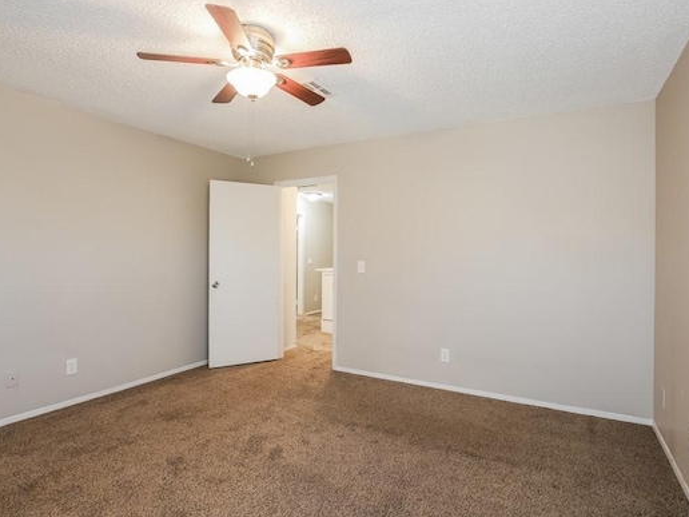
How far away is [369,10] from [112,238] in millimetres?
2907

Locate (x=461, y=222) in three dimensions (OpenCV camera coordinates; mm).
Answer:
(1067, -327, 3378)

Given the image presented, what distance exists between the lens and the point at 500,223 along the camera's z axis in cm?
321

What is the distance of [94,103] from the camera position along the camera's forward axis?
301 cm

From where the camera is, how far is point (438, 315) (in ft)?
11.4

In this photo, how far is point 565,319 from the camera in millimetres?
2965

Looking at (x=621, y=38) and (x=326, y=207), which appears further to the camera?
(x=326, y=207)

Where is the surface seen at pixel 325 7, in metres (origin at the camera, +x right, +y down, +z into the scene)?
(-0.09, -1.19, 1.78)

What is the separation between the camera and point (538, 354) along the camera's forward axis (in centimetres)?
307

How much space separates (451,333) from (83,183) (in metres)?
3.43

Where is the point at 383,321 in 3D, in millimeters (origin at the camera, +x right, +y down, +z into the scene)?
(404, 633, 3774)

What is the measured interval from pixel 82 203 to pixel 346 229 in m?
2.34

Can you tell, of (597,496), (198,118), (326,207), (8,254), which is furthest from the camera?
(326,207)

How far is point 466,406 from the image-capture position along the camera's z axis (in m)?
3.07

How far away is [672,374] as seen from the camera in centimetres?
221

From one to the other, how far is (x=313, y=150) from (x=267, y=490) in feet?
10.8

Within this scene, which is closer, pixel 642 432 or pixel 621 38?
pixel 621 38

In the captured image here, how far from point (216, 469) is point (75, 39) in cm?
254

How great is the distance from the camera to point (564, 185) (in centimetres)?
296

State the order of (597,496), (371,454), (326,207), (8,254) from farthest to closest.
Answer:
(326,207) → (8,254) → (371,454) → (597,496)

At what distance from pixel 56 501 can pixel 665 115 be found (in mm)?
4196

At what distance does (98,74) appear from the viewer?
2.52 m

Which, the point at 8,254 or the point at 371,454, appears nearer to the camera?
the point at 371,454
